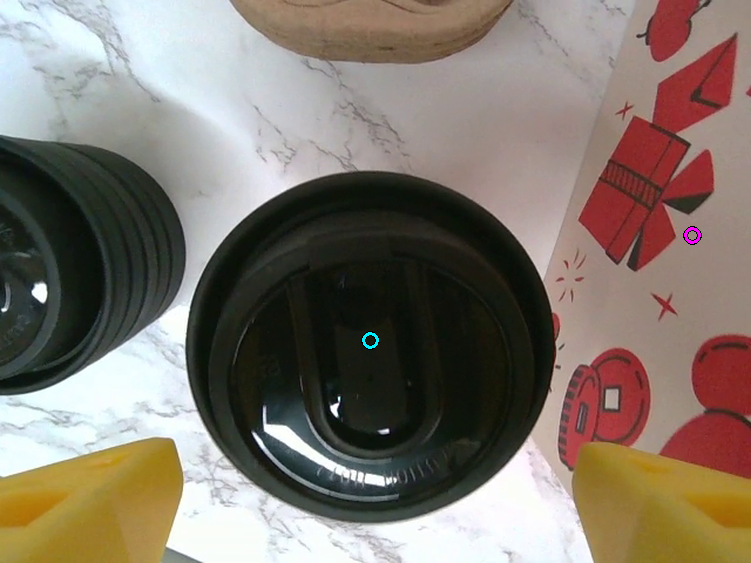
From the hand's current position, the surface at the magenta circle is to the right.
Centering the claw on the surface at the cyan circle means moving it 0.2 cm to the left and 2.2 cm up.
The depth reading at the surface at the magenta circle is 13.5 cm.
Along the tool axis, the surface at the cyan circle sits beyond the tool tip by 1.1 cm.
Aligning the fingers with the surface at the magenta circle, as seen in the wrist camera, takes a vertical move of 2.9 cm up.
